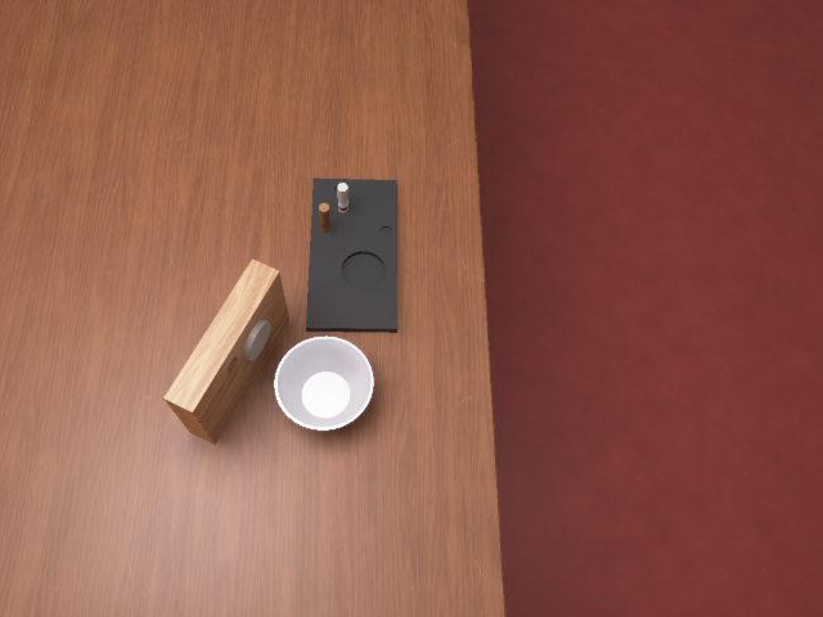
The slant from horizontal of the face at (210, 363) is 0 deg.
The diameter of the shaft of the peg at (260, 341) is 4.4 centimetres.
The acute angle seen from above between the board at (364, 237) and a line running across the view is 89 deg.
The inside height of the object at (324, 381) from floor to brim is 4.2 centimetres.
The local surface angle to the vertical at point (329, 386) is 90 deg.
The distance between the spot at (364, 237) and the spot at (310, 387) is 19.7 centimetres.
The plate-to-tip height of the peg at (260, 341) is 0.7 centimetres.
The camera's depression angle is 65 deg.
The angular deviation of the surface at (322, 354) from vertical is 30 deg.
